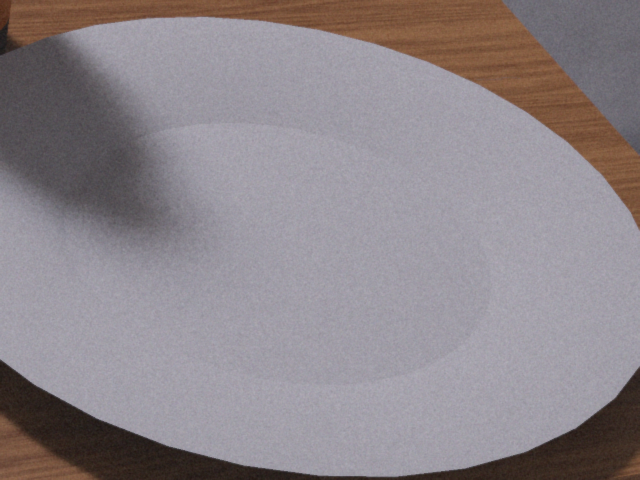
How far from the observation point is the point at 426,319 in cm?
61.3

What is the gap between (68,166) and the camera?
0.641 meters

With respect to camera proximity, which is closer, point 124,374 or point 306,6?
point 124,374

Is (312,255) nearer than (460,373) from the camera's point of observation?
No

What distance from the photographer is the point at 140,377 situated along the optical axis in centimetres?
55.7

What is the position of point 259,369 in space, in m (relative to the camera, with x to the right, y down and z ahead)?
(-0.017, 0.037, 0.580)

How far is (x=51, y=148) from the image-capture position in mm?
643

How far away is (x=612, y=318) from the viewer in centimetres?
61.5

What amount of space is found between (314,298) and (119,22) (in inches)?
5.65

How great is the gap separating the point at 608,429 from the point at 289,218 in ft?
0.401

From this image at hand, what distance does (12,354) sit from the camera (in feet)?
1.800

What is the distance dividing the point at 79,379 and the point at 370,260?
12.1 cm

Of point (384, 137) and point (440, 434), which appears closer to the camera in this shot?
point (440, 434)

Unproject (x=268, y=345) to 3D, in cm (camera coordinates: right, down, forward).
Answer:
(-1.5, 3.0, 58.9)

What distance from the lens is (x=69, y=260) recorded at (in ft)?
1.982

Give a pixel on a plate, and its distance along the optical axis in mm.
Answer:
[303, 250], 630 mm

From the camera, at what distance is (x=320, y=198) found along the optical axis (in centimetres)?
65.5

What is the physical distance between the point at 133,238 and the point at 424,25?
19.5 cm
